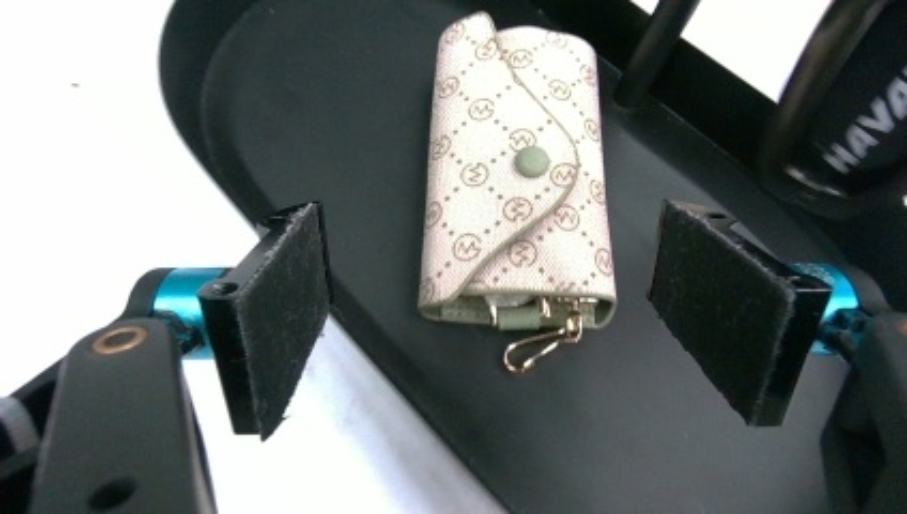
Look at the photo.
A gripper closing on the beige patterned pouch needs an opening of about 2.2 in.
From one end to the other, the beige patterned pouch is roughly 4.7 in.
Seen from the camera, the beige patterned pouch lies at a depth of 5.4 in.
